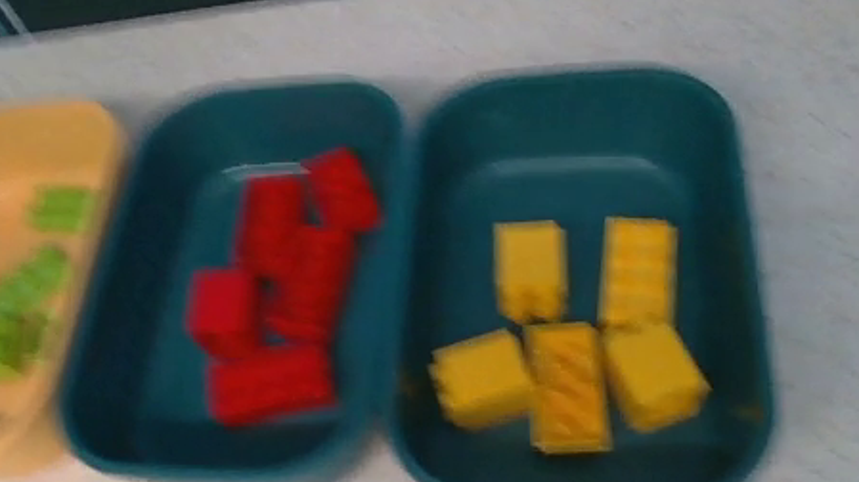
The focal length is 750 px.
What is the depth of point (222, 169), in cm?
49.3
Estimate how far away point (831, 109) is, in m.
0.44
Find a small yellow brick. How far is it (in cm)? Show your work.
Position in the image: (532, 261)
Edge pixels: (528, 223), (533, 319)
Apparent size = √((533 − 528)² + (319 − 223)²) = 96 px
Actual size ≈ 5.1 cm
Depth = focal length × actual size / apparent size = 750 × 5.1 / 96 = 39.8 cm
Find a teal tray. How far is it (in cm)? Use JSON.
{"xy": [574, 150], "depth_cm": 44.5}
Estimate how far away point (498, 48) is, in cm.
51.6
